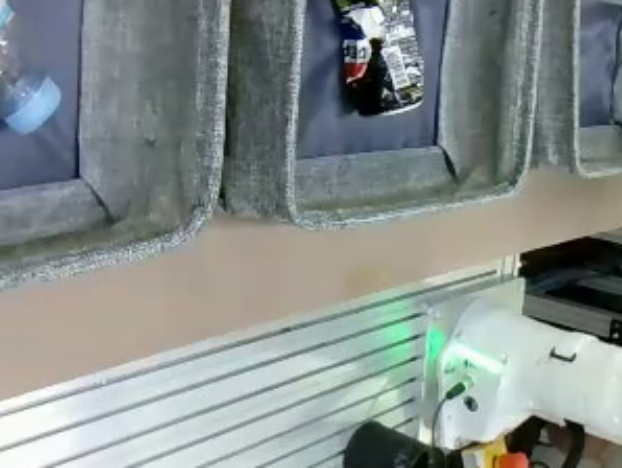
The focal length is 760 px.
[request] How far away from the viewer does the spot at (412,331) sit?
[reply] 0.944 m.
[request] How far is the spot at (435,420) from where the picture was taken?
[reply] 0.984 m.
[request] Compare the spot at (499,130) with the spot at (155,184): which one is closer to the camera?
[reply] The spot at (155,184).
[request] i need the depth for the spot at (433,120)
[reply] 0.652 m.
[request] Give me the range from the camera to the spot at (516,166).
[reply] 0.641 m.
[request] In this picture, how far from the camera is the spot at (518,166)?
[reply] 0.640 m.
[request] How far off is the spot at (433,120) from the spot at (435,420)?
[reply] 0.487 m.
